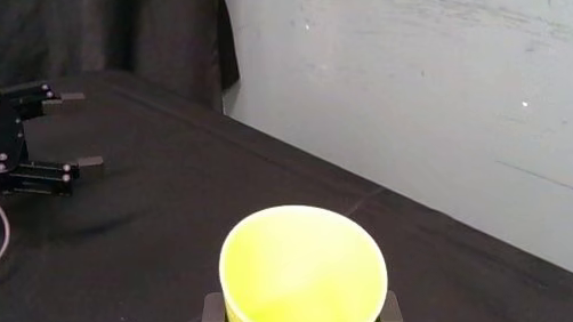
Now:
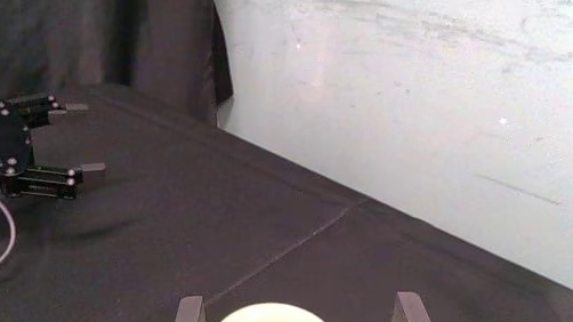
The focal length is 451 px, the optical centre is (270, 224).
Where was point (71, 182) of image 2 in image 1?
[66, 178]
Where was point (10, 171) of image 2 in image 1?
[1, 168]
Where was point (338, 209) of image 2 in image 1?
[352, 201]
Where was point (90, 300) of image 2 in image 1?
[90, 303]
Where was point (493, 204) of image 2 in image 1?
[513, 192]
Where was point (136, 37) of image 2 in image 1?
[138, 20]
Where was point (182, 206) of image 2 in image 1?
[186, 199]
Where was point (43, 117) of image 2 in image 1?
[37, 107]
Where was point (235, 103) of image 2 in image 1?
[242, 88]
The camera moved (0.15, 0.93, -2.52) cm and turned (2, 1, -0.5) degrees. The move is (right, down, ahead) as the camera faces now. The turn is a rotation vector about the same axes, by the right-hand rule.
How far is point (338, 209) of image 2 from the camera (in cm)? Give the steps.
Match in image 1: (352, 201)
Lens distortion: small
With the camera's turn undone = (352, 201) rotated by (-2, -1, 0.5) degrees = (344, 217)
Parallax in y = 217 - 209 = 8 px, too small to triangulate
Estimated depth ~ 49.6 cm
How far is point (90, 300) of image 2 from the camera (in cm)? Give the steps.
Match in image 1: (90, 303)
Lens distortion: small
With the camera's turn undone = (90, 303) rotated by (-2, -1, 0.5) degrees = (79, 318)
Parallax in y = 318 - 300 = 18 px
Pixels from centre = 318 - 224 = 94 px
Depth = (focal length * move down - pixels from centre * move ahead) / parallax = (451 * 0.93 - 94 * (-2.52)) / 18 = (419.43 - (-236.88)) / 18 = 656.31 / 18 = 36.5 cm
